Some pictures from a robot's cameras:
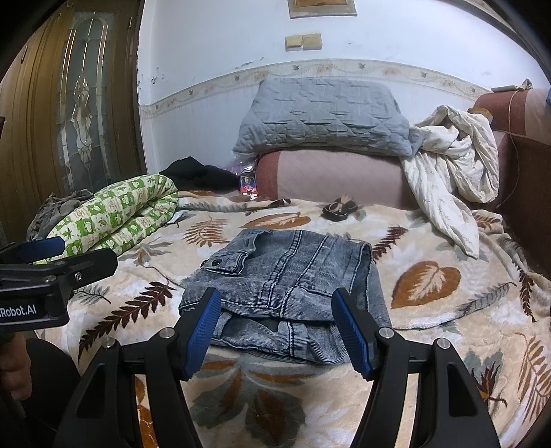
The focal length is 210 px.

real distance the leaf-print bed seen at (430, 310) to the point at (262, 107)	76.8 centimetres
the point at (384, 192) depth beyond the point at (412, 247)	20.4 centimetres
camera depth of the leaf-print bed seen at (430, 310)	22.4 centimetres
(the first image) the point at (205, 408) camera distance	14.3 centimetres
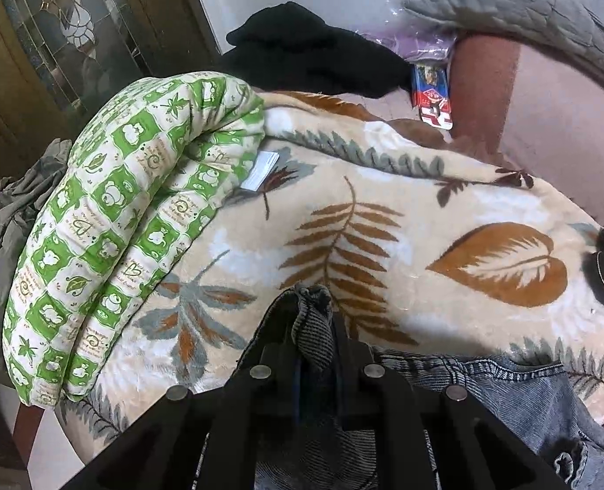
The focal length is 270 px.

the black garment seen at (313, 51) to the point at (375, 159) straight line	21.8 centimetres
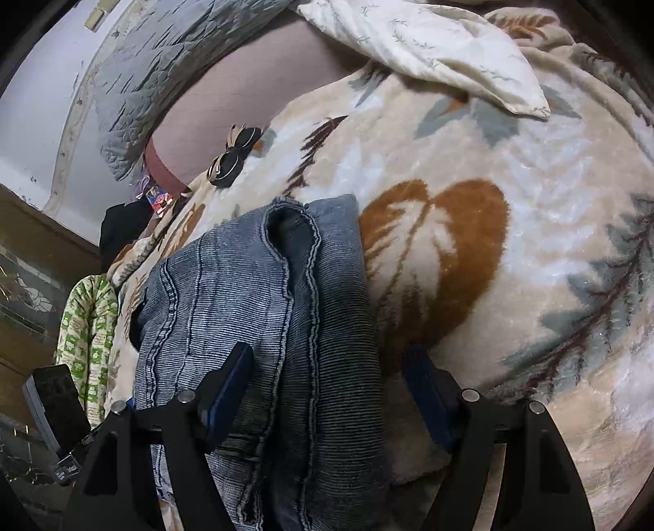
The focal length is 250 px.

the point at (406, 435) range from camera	9.1 centimetres
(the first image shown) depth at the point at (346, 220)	49.8 centimetres
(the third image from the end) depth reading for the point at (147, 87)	90.9 centimetres
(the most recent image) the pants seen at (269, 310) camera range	13.1 centimetres
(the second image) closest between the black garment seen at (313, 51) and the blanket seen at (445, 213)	the blanket
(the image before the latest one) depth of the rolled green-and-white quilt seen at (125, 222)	21.5 centimetres
